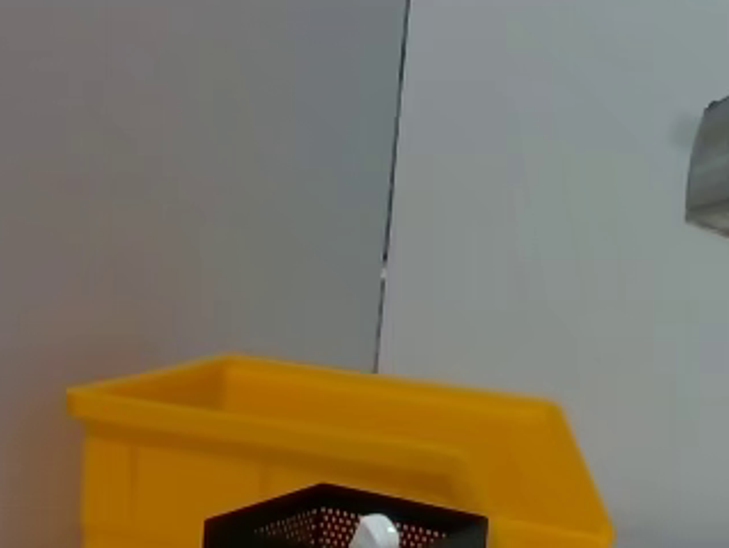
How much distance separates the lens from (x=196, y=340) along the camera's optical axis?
75.7 centimetres

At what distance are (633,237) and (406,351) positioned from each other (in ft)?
0.561

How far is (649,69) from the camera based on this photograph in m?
0.862

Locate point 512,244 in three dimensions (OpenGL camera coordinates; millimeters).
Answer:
(96, 19, -902)

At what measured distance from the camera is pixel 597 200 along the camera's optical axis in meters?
0.880

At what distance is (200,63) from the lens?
0.734m

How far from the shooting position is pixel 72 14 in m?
0.649

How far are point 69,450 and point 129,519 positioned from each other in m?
0.085

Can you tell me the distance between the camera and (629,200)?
87.3cm

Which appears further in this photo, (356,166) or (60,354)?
(356,166)

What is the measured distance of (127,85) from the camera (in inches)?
26.99

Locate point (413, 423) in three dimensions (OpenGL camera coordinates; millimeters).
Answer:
(24, -74, -689)

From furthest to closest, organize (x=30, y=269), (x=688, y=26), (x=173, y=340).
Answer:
(x=688, y=26)
(x=173, y=340)
(x=30, y=269)

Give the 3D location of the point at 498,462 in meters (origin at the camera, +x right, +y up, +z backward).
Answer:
(0.065, -0.092, -0.677)

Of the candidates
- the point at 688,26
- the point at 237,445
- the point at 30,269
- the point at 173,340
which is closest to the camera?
the point at 237,445

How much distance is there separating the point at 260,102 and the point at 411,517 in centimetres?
34.1

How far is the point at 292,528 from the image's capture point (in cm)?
50.8

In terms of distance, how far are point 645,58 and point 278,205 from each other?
0.819 ft

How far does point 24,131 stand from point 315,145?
24.0 cm

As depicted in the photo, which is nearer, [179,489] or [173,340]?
[179,489]

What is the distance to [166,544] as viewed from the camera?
0.602 metres

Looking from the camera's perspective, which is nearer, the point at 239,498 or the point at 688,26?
the point at 239,498

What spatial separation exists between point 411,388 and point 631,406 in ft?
0.803
